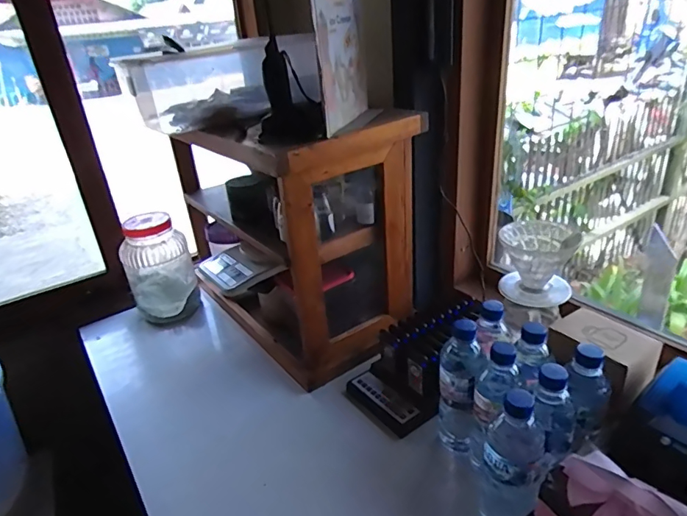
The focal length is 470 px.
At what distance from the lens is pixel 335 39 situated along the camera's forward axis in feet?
2.319

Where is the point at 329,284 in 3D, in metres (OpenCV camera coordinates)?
(-0.027, 0.050, 0.879)

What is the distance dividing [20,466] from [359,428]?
753 millimetres

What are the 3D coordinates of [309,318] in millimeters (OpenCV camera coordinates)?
(-63, 111, 860)

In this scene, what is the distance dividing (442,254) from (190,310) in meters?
0.619

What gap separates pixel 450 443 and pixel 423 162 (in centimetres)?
52.6

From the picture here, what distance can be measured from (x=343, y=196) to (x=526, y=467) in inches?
21.60

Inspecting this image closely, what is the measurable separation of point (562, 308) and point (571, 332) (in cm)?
5.3

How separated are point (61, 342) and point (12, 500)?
13.27 inches

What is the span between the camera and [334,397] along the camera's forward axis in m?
0.871

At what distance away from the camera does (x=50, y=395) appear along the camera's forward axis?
1081 mm

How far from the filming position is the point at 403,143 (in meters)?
0.828

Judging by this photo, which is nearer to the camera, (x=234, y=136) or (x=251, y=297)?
(x=234, y=136)

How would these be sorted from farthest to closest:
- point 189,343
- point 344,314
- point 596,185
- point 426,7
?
point 596,185 → point 189,343 → point 344,314 → point 426,7

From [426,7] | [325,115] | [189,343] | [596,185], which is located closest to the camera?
[325,115]

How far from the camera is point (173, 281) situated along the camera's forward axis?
3.715ft

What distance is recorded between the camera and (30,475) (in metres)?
0.991

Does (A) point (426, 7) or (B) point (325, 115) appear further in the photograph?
(A) point (426, 7)

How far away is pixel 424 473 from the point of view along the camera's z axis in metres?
0.729

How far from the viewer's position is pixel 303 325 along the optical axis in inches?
33.88

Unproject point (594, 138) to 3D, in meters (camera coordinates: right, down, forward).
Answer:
(1.262, -0.601, 2.419)

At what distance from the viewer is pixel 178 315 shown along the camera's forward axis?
113.0 centimetres

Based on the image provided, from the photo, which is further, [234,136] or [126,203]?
[126,203]
